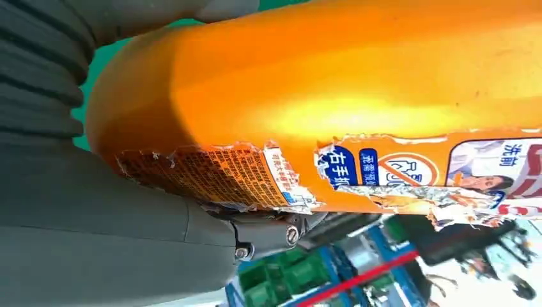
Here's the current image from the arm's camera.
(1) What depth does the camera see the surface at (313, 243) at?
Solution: Around 0.778 meters.
